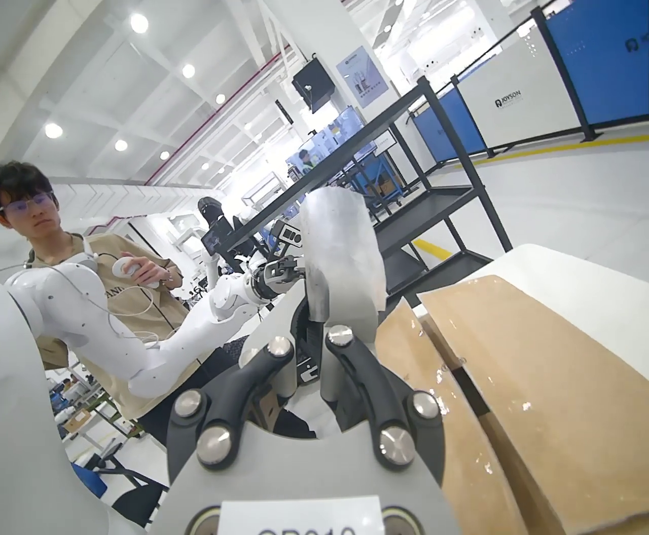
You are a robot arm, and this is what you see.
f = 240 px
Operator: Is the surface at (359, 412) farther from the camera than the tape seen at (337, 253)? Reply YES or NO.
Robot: NO
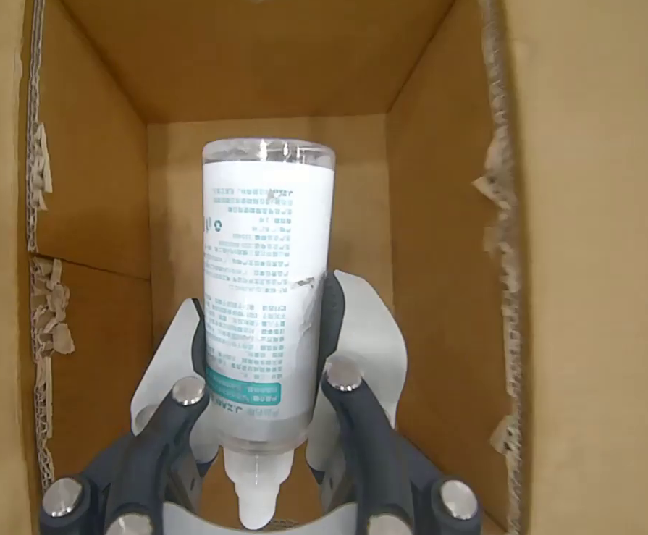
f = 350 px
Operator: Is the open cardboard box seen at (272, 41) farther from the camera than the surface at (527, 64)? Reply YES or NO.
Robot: YES
